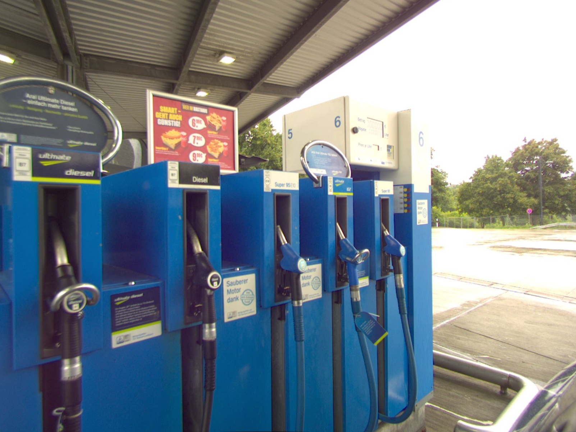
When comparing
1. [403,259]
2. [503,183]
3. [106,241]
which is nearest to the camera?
[106,241]

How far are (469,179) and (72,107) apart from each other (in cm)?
6433

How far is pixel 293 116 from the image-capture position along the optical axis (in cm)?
221

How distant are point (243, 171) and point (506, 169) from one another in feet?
189

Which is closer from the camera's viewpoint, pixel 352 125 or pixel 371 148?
pixel 352 125

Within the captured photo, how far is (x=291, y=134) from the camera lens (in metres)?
2.24

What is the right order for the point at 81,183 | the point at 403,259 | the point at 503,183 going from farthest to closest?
the point at 503,183
the point at 403,259
the point at 81,183

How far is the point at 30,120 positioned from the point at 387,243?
1649 cm

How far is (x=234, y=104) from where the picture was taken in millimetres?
1632

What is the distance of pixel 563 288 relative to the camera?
24.8ft

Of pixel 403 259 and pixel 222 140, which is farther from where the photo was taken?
pixel 403 259

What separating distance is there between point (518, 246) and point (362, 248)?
7988mm

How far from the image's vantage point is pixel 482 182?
52837 millimetres

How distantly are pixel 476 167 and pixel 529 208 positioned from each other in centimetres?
845

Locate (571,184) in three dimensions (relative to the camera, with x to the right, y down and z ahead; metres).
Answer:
(37.73, -4.08, 50.22)

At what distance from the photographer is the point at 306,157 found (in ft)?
6.21

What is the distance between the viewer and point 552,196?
166ft

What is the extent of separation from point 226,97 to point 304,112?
0.79m

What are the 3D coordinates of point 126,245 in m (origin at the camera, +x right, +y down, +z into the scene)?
(-1.06, 0.18, 2.28)

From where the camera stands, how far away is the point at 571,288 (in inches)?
292

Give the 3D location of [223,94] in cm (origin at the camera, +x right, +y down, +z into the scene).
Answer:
(-25, -46, 137)

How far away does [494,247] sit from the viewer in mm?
16895

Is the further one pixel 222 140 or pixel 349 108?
pixel 349 108
